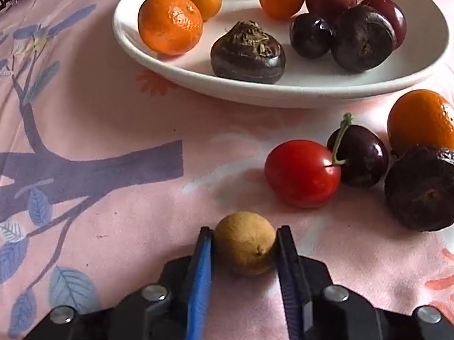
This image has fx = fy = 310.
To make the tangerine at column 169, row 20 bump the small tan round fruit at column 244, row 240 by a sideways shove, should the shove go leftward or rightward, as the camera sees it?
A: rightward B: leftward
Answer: A
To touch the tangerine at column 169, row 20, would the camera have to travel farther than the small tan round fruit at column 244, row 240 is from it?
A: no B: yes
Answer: B
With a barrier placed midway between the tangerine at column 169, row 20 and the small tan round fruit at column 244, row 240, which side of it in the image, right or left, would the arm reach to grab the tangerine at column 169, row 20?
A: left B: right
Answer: A
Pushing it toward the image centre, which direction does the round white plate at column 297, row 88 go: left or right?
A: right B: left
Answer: B
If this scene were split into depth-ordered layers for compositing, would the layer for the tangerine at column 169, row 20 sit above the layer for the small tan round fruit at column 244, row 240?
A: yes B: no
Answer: B
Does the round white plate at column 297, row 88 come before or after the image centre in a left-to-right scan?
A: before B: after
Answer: B
